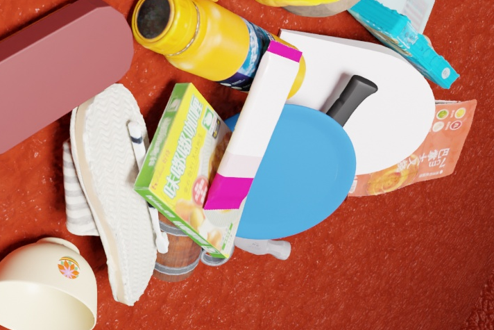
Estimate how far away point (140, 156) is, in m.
0.68
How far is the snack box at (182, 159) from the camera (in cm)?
71.2
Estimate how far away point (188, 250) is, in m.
0.76
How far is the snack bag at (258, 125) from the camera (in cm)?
70.2
